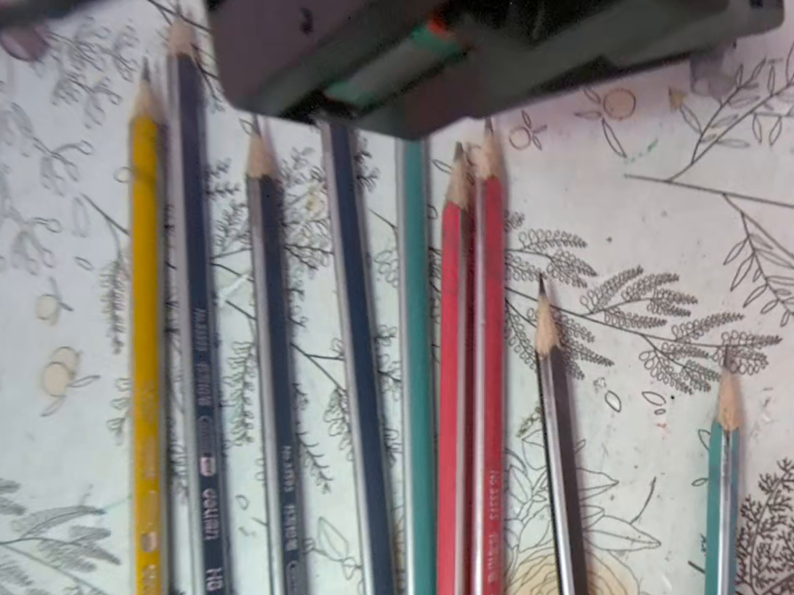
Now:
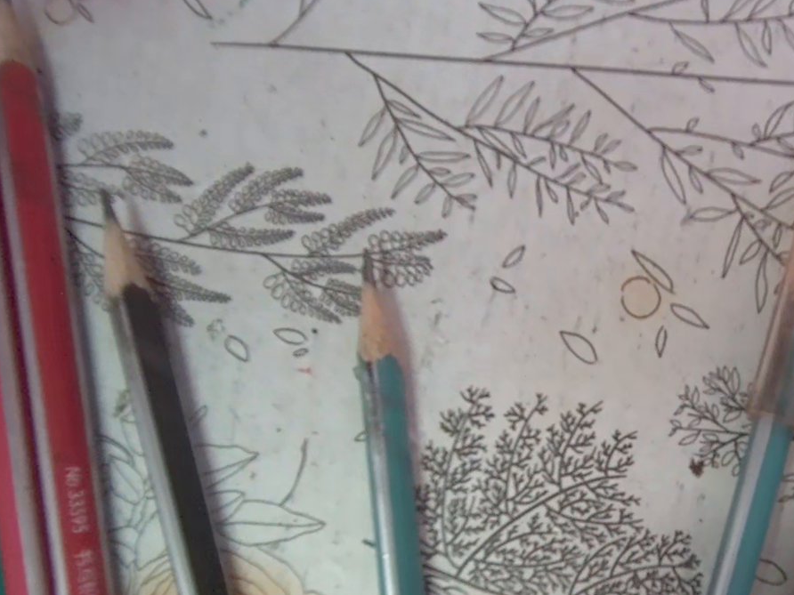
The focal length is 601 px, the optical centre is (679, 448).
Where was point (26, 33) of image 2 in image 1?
[498, 154]
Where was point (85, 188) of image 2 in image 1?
[519, 267]
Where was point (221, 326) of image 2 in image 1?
[603, 383]
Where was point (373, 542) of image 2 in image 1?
[701, 565]
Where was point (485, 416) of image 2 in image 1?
out of view
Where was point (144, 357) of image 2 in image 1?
[557, 399]
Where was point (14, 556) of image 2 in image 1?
[448, 528]
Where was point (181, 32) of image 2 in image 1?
[602, 164]
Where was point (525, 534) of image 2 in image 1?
out of view
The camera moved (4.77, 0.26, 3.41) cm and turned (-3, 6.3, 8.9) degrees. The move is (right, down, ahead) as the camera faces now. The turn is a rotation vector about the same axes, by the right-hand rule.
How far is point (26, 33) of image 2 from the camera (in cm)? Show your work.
Match in image 1: (498, 154)
Lens distortion: small, but non-square pixels can throw off triangulation
Estimated depth: about 11.4 cm
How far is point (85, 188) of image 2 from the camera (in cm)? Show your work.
Match in image 1: (519, 267)
Lens distortion: small, but non-square pixels can throw off triangulation
Estimated depth: about 11.3 cm
